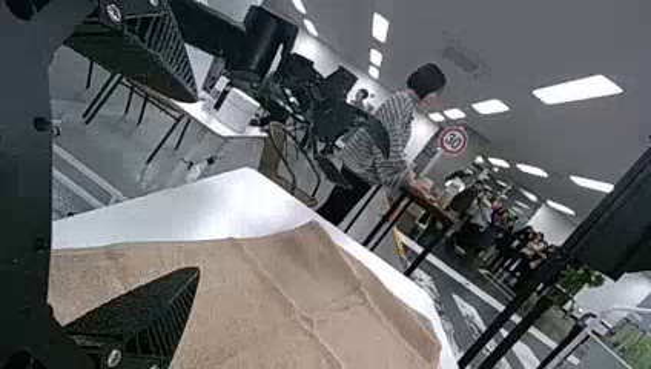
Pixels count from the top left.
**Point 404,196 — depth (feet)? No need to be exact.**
6 feet

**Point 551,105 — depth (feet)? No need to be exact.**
13 feet

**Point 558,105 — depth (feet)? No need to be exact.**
13 feet

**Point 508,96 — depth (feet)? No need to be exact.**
15 feet

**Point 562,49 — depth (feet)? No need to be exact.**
10 feet

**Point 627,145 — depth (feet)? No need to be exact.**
13 feet

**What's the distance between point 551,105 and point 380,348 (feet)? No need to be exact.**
15 feet

